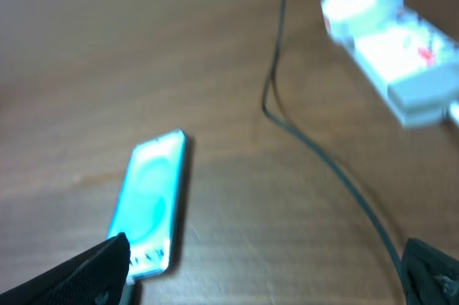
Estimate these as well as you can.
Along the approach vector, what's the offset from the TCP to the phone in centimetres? 12.4
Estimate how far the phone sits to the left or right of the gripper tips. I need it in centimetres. left 10.5
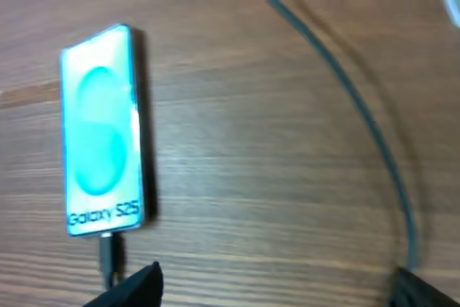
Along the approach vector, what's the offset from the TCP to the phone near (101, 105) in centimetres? 14.4
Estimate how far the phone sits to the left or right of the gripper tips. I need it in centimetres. left 12.5
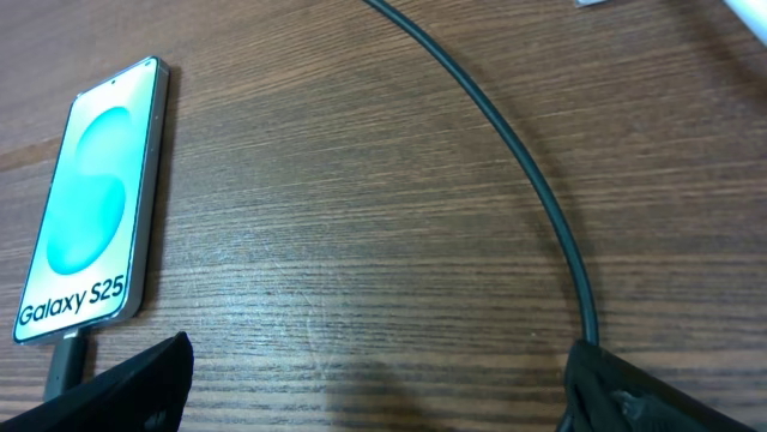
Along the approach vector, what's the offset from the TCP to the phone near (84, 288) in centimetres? 6.5
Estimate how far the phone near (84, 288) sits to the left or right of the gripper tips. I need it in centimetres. left 12.7
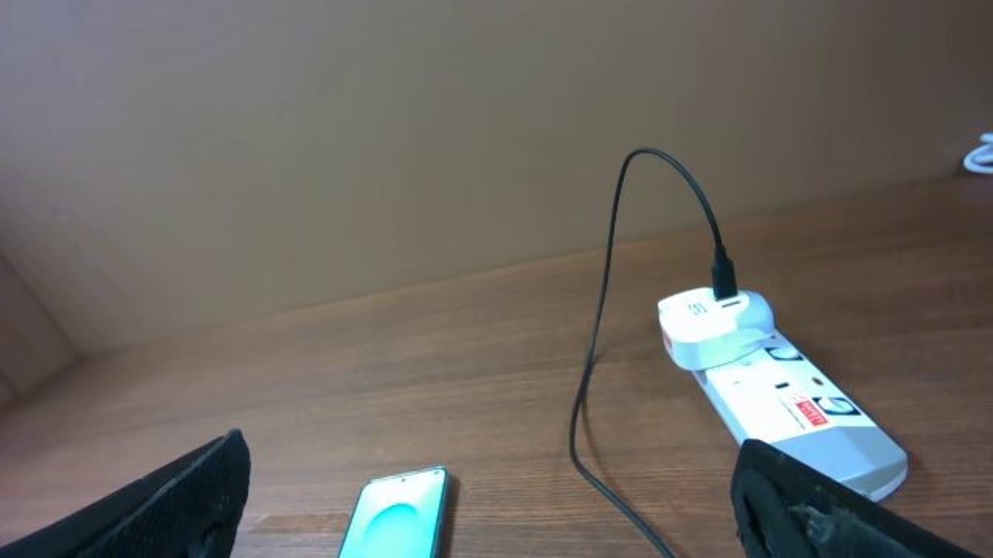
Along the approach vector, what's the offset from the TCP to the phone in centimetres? 16.1
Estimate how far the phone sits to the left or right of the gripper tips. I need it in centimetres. left 6.3
